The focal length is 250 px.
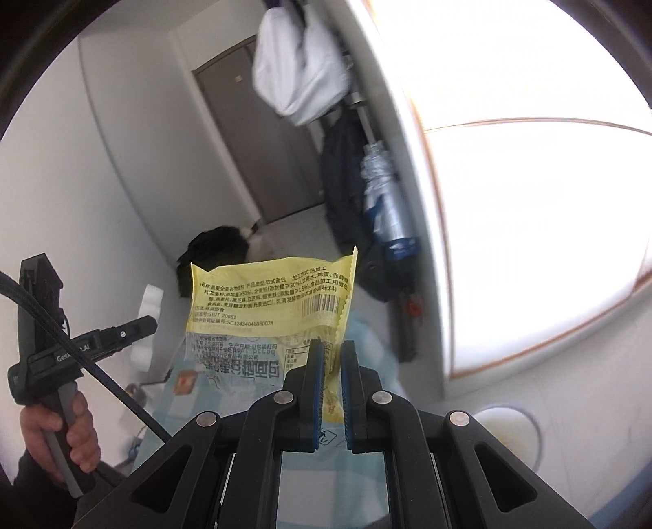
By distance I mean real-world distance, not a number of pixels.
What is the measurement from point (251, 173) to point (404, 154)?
2.471 m

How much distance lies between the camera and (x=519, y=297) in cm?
39.6

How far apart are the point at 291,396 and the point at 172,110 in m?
2.467

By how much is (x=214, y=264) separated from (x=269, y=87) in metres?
1.022

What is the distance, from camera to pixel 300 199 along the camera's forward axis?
8.332 feet

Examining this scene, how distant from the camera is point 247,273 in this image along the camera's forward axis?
0.168 m

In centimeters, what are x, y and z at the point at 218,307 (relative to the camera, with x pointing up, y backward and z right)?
(-1.8, -16.5, -8.1)

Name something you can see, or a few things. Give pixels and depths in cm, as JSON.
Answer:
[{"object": "yellow bread wrapper", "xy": [269, 301], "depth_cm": 15.2}]

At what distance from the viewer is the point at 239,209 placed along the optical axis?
7.774 ft

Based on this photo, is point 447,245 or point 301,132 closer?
point 447,245

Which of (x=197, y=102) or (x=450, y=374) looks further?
(x=197, y=102)

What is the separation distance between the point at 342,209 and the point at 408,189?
6.48 inches

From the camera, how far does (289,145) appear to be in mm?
2187

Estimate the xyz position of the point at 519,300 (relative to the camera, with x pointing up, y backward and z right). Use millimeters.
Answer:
(-35, -401, 374)

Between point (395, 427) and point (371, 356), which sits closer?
point (395, 427)

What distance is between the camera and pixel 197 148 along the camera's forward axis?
178.5 centimetres

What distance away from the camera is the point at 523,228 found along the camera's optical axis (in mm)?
312

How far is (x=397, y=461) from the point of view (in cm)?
4.9
